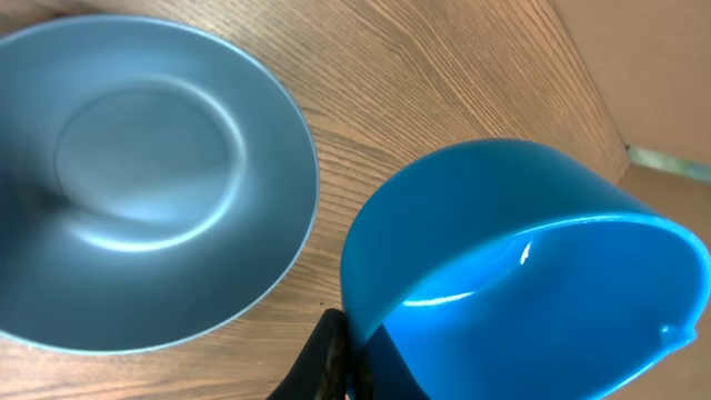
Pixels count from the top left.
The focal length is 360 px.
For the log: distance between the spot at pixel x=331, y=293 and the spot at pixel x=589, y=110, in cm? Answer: roughly 50 cm
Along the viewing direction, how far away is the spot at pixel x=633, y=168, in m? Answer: Approximately 0.73 m.
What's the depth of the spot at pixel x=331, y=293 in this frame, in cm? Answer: 40 cm or so.
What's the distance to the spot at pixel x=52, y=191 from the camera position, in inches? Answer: 8 in or so.
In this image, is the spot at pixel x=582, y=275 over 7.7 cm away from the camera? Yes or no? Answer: Yes
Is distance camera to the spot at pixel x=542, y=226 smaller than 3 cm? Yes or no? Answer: No
